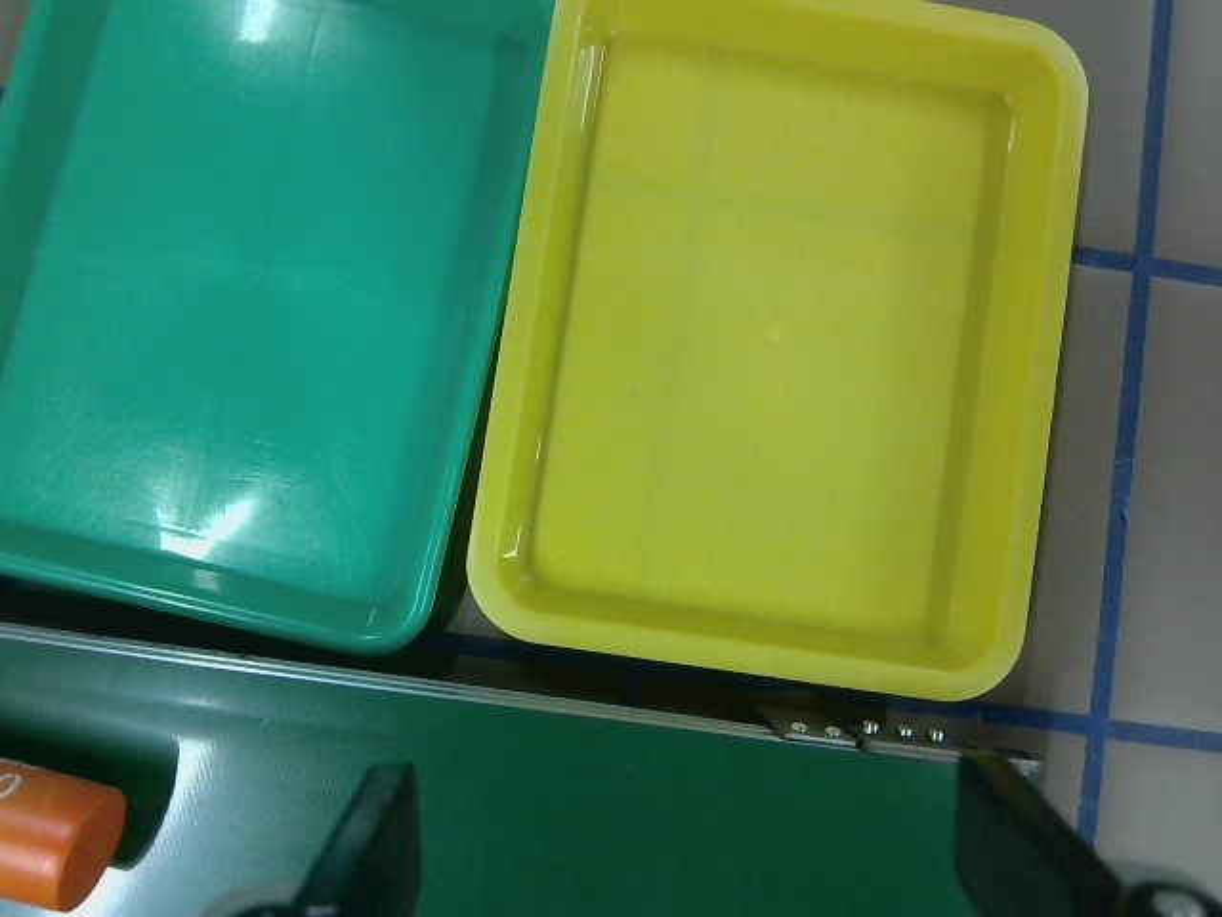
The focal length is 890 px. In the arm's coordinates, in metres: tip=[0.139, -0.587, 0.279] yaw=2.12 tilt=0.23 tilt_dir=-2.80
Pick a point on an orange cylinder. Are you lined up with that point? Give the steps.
Orange cylinder: pixel (62, 822)
Spot straight below the gripper: (619, 649)
Offset right in the image ≈ -0.217 m
Offset up in the image ≈ -0.055 m
Image right, in the arm's axes = (cos(yaw), sin(yaw)) = (cos(2.12), sin(2.12)) = (-0.522, 0.853)
Image up, in the arm's axes = (-sin(yaw), cos(yaw)) = (-0.853, -0.522)
Move = offset right * image right + offset up * image up = -0.217 * (-0.522, 0.853) + (-0.055) * (-0.853, -0.522) = (0.160, -0.156) m
Target = tip + move = (0.139, -0.587) + (0.160, -0.156) = (0.299, -0.743) m
Length of the move = sqrt(0.160^2 + (-0.156)^2) = 0.223 m
Lined up (within 0.02 m)? 0.223 >= 0.02, so no
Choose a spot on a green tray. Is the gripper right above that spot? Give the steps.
Green tray: pixel (260, 195)
Spot straight below the gripper: (619, 649)
Offset right in the image ≈ -0.172 m
Offset up in the image ≈ 0.225 m
Image right, in the arm's axes = (cos(yaw), sin(yaw)) = (cos(2.12), sin(2.12)) = (-0.522, 0.853)
Image up, in the arm's axes = (-sin(yaw), cos(yaw)) = (-0.853, -0.522)
Move = offset right * image right + offset up * image up = -0.172 * (-0.522, 0.853) + 0.225 * (-0.853, -0.522) = (-0.102, -0.264) m
Target = tip + move = (0.139, -0.587) + (-0.102, -0.264) = (0.037, -0.851) m
Length of the move = sqrt((-0.102)^2 + (-0.264)^2) = 0.283 m
Lined up (within 0.02 m)? 0.283 >= 0.02, so no
